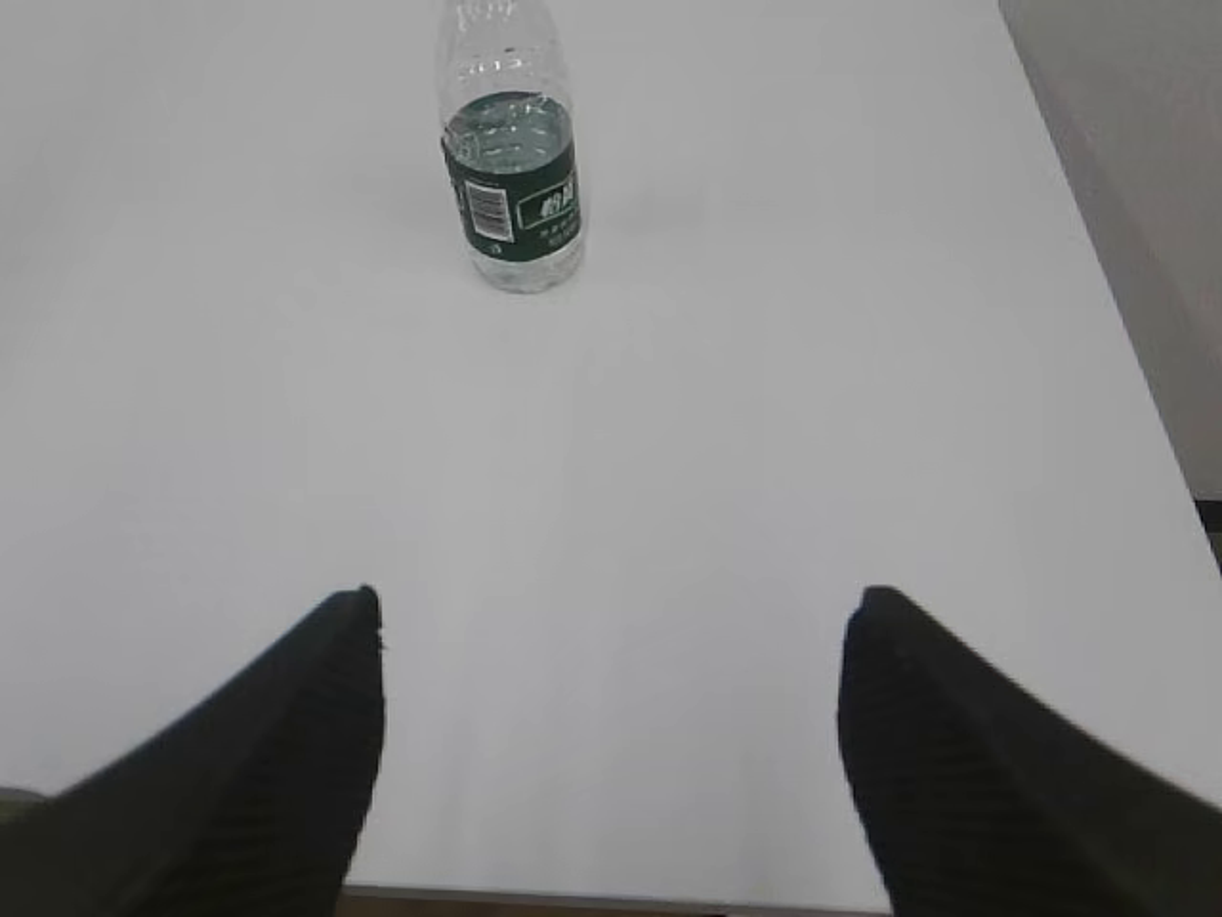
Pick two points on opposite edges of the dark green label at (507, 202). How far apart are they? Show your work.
Physical size ≈ 5.7 cm
Edges: (459, 202), (579, 202)
Size in pixels = 579 − 459 = 120 px
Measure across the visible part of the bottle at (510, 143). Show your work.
Physical size ≈ 5.7 cm
Edges: (444, 150), (571, 138)
Size in pixels = √((571 − 444)² + (150 − 138)²) = 128 px
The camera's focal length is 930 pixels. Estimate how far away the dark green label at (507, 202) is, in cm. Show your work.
Depth = focal length × physical size / size in pixels = 930 × 5.7 / 120 = 44.2 cm
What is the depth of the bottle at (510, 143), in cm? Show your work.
Depth = focal length × physical size / size in pixels = 930 × 5.7 / 128 = 41.4 cm
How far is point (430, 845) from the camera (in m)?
0.319
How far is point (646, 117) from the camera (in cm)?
57.2
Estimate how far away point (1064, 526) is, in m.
0.392
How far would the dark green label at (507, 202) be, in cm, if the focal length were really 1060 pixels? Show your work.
Depth = focal length × physical size / size in pixels = 1060 × 5.7 / 120 = 50.4 cm
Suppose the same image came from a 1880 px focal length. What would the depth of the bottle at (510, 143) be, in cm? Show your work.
Depth = focal length × physical size / size in pixels = 1880 × 5.7 / 128 = 83.7 cm
